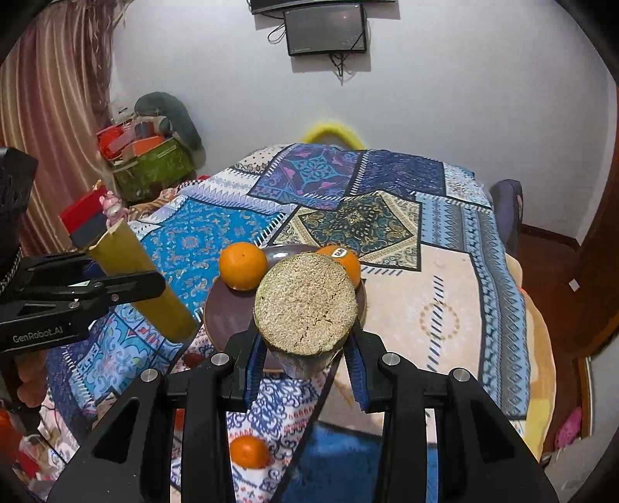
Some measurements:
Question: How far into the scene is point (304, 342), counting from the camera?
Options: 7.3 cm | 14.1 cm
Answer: 7.3 cm

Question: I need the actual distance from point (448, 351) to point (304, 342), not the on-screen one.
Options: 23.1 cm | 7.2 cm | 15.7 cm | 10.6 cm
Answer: 23.1 cm

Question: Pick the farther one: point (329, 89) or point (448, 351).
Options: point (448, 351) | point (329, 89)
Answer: point (329, 89)

